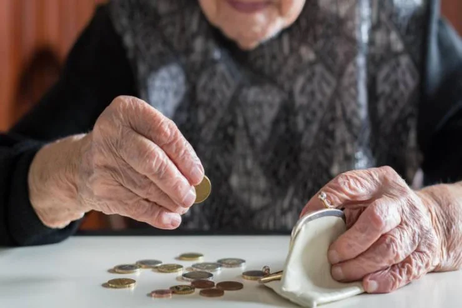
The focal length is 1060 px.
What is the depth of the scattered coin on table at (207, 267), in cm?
87.6
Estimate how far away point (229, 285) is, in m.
0.816
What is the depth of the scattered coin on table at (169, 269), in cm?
86.9
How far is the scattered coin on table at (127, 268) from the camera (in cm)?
86.6
